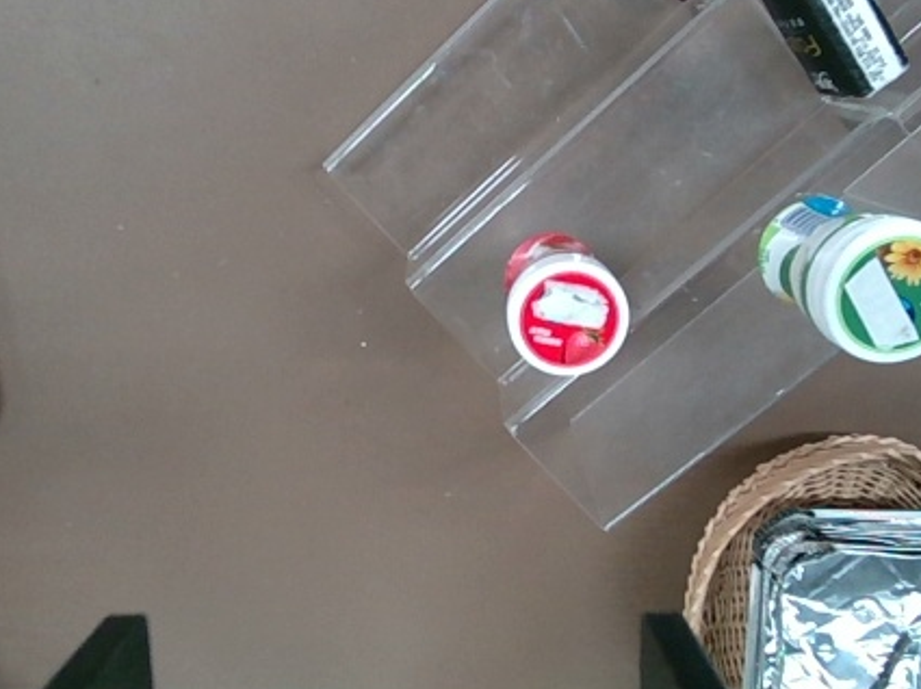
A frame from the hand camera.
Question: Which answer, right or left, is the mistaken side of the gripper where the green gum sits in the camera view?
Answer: left

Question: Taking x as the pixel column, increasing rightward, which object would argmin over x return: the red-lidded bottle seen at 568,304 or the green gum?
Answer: the red-lidded bottle

